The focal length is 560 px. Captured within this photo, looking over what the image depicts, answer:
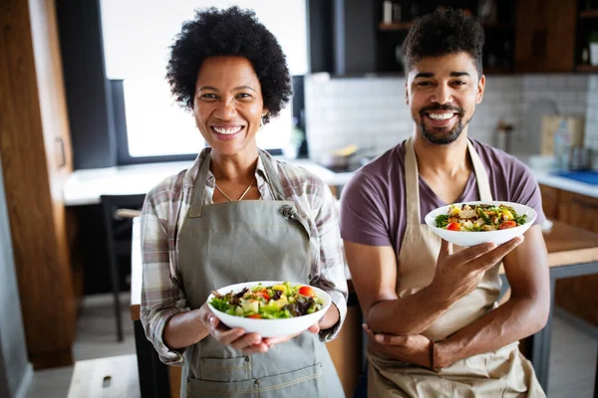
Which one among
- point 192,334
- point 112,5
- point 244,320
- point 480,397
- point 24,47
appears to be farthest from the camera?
point 112,5

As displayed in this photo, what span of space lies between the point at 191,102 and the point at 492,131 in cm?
400

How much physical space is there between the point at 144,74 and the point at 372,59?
5.57 ft

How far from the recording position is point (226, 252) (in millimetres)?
1300

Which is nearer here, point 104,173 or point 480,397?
point 480,397

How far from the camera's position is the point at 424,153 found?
177 cm

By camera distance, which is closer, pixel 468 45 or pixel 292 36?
pixel 468 45

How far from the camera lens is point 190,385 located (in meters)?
1.33

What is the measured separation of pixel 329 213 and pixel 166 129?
3228 mm

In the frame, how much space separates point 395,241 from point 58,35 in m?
3.28

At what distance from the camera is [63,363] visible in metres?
3.33

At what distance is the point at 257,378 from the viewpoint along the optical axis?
1305 millimetres

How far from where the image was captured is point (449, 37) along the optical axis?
1659mm

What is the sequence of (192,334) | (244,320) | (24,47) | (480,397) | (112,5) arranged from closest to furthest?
(244,320) → (192,334) → (480,397) → (24,47) → (112,5)

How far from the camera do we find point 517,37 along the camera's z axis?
14.3 feet

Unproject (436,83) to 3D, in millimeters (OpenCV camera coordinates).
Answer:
(417, -354, 1700)

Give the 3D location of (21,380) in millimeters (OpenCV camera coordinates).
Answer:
(-1502, 984, 3021)

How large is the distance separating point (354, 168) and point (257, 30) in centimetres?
280

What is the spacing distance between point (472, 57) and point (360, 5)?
2630 mm

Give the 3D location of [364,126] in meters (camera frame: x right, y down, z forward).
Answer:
(0.54, -0.59, 4.58)

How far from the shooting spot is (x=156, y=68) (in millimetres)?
4062

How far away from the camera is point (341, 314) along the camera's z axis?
1.35m

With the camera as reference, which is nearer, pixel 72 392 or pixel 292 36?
pixel 72 392
